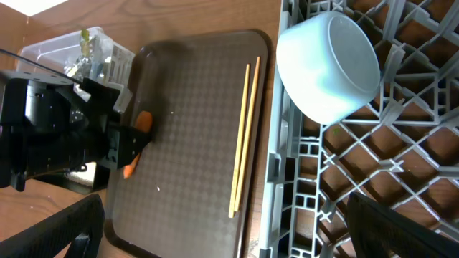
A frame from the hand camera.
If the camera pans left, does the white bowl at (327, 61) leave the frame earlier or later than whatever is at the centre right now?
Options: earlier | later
earlier
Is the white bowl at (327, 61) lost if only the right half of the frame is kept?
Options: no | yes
no
